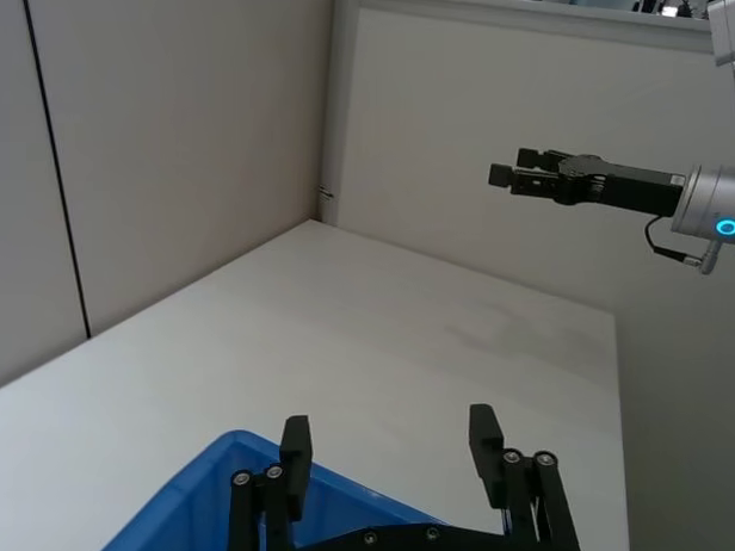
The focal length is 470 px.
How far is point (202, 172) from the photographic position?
0.546 m

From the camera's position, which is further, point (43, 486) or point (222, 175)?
point (222, 175)

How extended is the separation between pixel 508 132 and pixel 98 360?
1.849 feet

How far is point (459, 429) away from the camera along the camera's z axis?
431mm

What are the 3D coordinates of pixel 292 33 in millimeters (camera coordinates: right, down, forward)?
(-99, -320, 616)

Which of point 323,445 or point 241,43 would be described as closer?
point 323,445

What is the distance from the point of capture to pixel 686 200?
34.9 cm

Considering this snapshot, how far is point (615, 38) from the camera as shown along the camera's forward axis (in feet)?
1.813

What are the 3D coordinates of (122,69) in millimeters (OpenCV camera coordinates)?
(-218, -183, 413)

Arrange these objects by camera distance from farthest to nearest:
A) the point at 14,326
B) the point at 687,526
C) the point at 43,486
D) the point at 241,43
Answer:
1. the point at 687,526
2. the point at 241,43
3. the point at 14,326
4. the point at 43,486

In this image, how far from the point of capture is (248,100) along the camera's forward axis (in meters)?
0.578

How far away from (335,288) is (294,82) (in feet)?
0.963

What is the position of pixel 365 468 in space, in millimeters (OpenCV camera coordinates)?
(-1, 155, 379)

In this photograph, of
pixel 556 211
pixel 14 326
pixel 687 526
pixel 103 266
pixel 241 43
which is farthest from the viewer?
pixel 687 526

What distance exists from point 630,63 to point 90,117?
58.8 cm

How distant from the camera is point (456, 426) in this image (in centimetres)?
43.3

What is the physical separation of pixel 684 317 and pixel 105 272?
720mm

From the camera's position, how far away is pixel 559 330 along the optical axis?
0.605 m

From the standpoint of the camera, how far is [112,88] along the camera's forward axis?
0.410m

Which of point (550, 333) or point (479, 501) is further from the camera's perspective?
point (550, 333)

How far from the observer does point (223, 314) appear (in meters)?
0.538

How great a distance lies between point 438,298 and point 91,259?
0.408 metres

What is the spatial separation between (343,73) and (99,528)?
2.062ft
